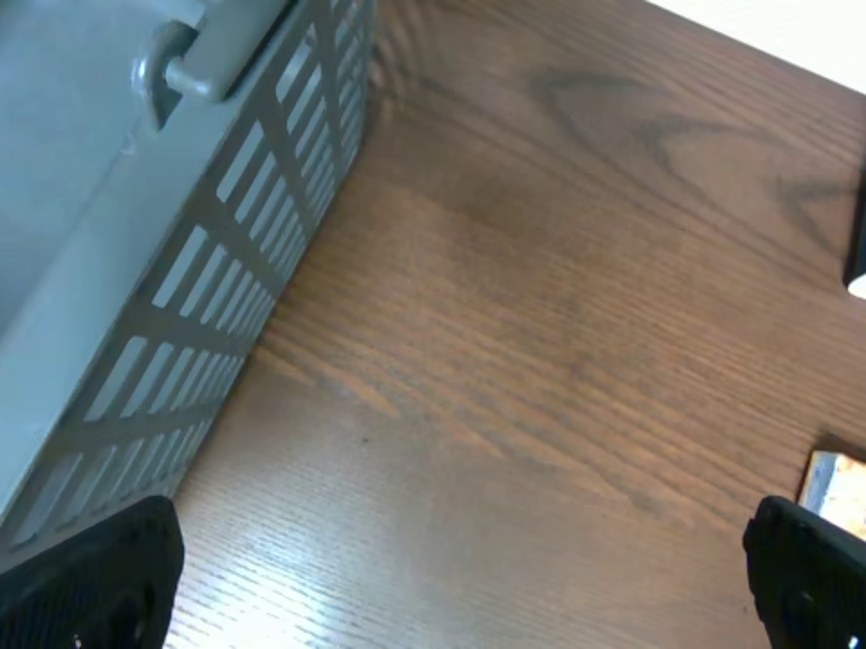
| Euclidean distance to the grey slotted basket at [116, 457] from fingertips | 15.6 cm |
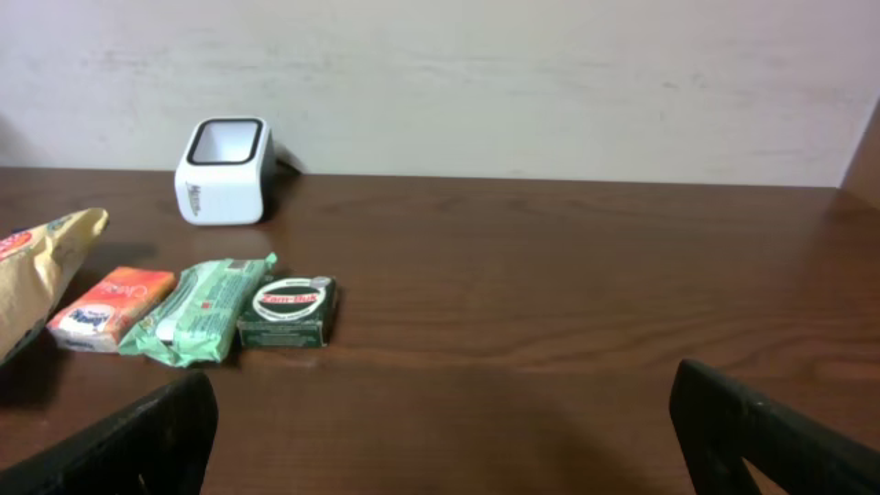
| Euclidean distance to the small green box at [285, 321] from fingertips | 25.3 cm |
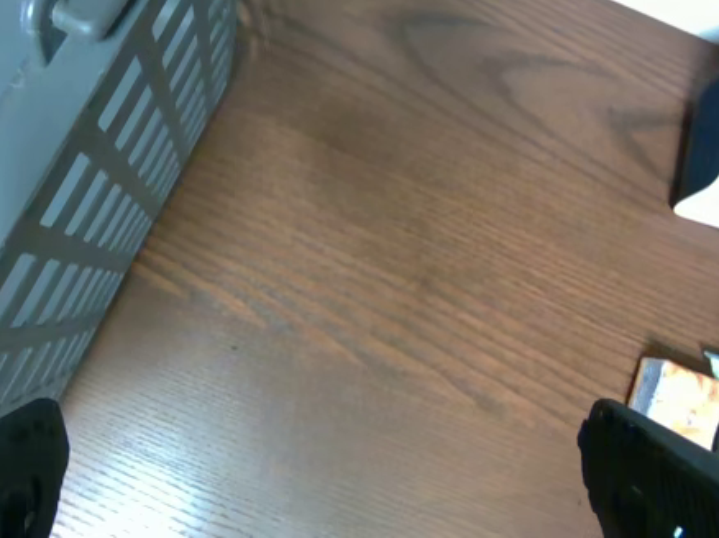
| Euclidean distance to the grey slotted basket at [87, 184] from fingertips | 13.1 cm |
